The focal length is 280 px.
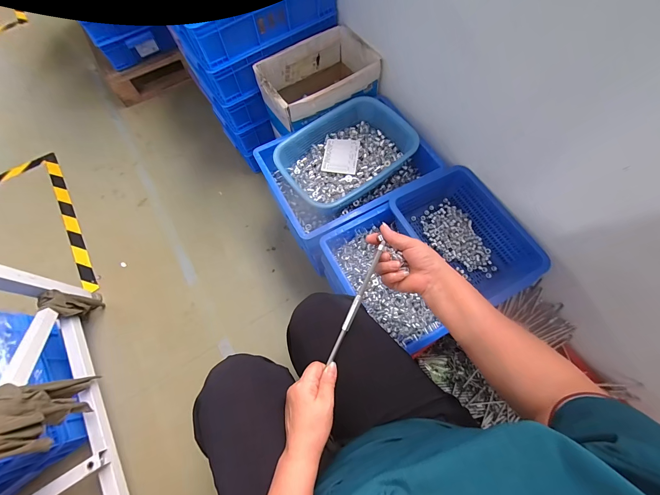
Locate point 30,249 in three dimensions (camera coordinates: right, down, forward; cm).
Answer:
(-100.1, 0.8, 94.7)

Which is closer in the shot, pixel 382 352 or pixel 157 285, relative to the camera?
pixel 382 352

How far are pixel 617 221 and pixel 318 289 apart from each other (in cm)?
70.2

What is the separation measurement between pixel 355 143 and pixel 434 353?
0.588 meters

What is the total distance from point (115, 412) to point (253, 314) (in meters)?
0.479

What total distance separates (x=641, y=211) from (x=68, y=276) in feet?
4.726

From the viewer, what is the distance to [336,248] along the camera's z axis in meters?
0.697

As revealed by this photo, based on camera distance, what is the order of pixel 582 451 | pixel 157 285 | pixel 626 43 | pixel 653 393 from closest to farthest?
pixel 582 451 → pixel 626 43 → pixel 653 393 → pixel 157 285

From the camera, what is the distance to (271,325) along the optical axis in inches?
34.70

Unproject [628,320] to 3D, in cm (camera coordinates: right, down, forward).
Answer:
(58.5, 14.3, 55.5)

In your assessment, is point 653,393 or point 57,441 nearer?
point 653,393

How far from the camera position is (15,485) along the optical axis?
26.92 inches

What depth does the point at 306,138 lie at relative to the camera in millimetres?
779

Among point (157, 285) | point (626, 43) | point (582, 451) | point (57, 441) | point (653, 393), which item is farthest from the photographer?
point (157, 285)

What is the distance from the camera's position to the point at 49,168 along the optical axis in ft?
3.700

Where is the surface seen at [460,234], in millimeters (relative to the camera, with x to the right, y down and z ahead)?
(324, -32, 705)

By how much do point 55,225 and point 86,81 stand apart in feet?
2.602

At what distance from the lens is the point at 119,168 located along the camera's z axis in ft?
3.674

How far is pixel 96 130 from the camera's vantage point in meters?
1.201

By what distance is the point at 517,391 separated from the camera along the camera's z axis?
337mm

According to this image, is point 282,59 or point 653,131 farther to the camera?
point 282,59

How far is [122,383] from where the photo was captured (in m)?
0.858

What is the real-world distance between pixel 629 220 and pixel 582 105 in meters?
0.205
